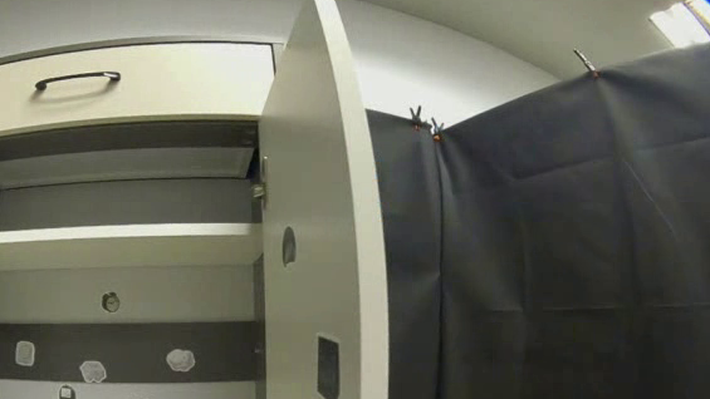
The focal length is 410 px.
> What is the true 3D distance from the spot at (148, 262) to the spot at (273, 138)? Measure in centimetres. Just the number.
22.3
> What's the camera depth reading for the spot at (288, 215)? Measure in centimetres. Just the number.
21.3
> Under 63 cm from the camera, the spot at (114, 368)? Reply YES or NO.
YES
